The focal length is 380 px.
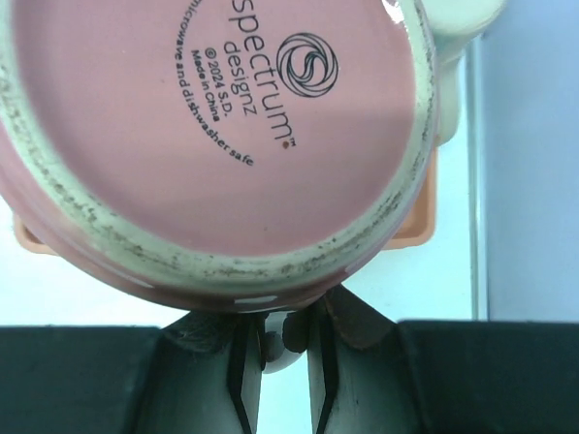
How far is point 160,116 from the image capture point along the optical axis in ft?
0.244

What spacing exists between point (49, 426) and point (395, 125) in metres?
0.083

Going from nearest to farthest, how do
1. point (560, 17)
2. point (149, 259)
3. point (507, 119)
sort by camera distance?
point (149, 259) → point (560, 17) → point (507, 119)

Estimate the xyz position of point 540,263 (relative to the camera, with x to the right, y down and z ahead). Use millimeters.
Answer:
(234, 44, 350)

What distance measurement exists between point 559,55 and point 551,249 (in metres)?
0.171

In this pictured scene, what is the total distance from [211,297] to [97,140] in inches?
1.43

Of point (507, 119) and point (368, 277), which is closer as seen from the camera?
point (368, 277)

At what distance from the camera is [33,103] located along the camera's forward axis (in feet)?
0.220

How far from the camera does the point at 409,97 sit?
92 millimetres

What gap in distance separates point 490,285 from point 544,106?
0.586 ft

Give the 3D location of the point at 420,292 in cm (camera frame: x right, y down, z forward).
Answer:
(12.6, 7.2, 36.6)

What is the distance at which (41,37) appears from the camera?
0.070m

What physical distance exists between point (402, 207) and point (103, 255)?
63 millimetres

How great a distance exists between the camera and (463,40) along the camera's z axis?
8.30 inches

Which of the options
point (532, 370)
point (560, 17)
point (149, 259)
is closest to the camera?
point (532, 370)

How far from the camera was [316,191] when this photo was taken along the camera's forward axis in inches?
3.17

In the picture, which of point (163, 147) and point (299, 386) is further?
point (299, 386)

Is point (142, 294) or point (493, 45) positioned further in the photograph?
point (493, 45)

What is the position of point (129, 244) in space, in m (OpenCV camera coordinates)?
(-0.029, 0.005, 0.069)

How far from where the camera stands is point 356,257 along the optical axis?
8.3 cm

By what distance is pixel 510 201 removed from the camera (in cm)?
38.4

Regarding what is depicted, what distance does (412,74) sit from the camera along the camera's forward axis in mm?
93

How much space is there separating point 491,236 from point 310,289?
0.380 meters
